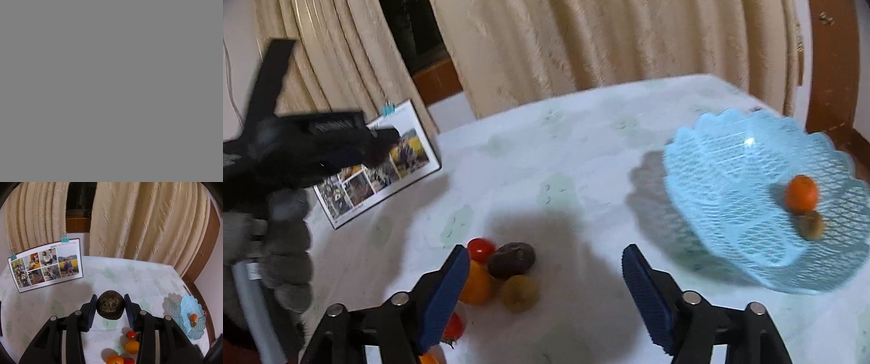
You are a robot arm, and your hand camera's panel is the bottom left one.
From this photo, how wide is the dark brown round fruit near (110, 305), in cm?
3.8 centimetres
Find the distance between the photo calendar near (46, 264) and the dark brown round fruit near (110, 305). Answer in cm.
25.4 centimetres
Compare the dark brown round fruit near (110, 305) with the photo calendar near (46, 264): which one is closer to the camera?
The dark brown round fruit
